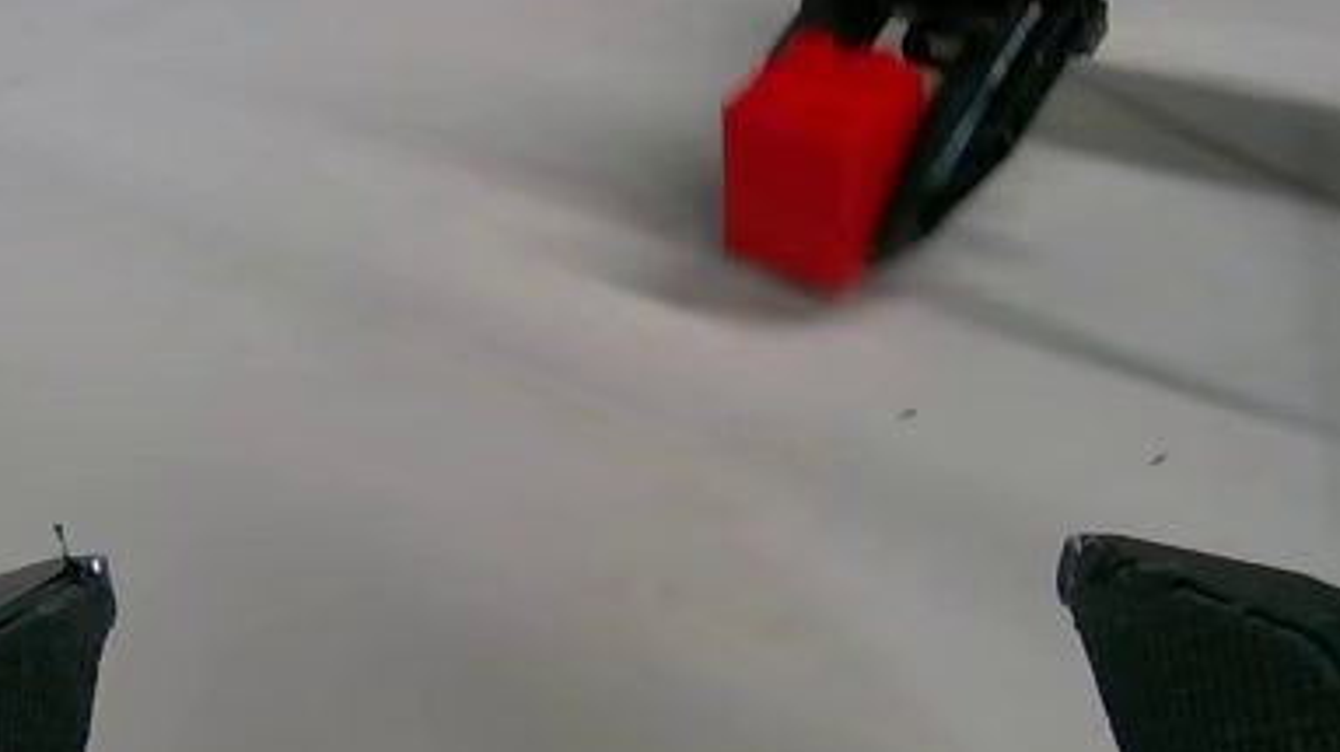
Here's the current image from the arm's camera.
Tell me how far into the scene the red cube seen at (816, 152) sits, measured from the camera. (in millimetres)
287 mm
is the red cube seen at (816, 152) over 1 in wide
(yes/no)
Yes
